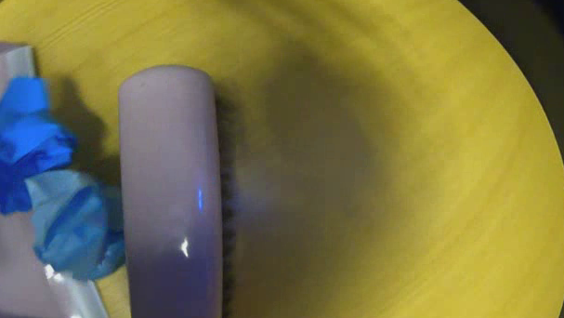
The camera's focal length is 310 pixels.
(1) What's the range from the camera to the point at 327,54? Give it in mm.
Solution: 156mm
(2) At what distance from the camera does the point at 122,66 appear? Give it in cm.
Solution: 13.2cm
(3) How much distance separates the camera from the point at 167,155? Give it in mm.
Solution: 94mm
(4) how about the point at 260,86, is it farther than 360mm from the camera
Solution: No
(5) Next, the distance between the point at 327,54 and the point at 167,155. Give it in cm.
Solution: 11.1cm
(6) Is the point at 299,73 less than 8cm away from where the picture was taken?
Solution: No
